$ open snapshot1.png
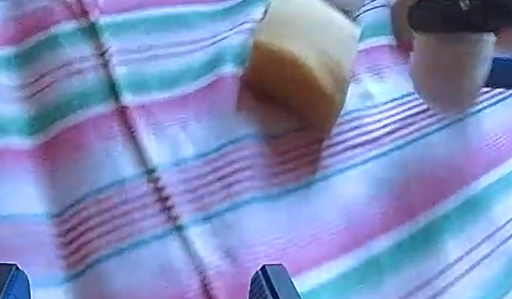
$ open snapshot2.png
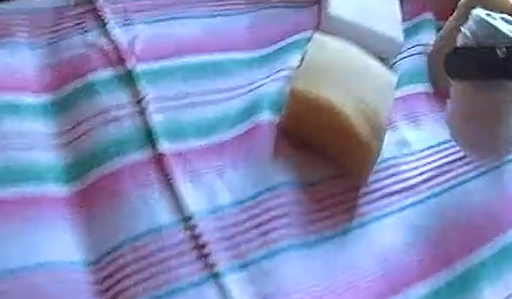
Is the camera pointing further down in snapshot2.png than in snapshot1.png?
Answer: No.
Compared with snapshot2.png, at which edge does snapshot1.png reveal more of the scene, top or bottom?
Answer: Bottom.
